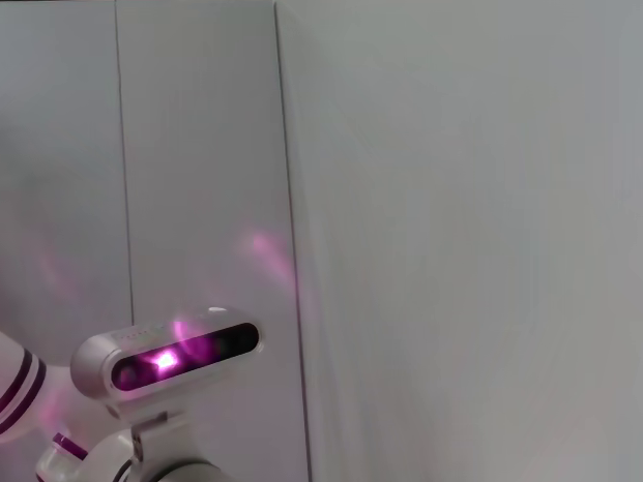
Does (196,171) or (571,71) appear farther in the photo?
(196,171)

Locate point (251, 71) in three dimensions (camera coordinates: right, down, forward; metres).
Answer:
(-0.127, -0.307, 1.139)

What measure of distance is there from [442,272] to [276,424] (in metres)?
0.503

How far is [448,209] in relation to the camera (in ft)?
2.506

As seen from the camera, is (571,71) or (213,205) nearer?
(571,71)

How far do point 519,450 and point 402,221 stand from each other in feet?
1.057

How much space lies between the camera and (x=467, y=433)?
0.787 metres

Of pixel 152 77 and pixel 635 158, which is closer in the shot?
pixel 635 158

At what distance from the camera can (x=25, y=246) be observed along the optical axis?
103.3 cm

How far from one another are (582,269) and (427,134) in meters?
0.279

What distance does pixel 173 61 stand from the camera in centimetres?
109.8

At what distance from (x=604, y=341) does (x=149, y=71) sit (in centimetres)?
84.4

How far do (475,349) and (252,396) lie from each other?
505mm

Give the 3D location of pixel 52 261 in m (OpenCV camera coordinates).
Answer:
(-0.441, 0.033, 1.039)

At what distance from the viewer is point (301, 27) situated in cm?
109.4

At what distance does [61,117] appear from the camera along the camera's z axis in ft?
3.464

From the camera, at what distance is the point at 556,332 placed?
2.075 ft

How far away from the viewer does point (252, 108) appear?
3.726ft

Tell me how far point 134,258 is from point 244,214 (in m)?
0.202

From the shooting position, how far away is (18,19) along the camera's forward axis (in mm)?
1056

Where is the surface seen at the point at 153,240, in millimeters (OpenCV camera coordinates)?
(-283, -1, 1065)
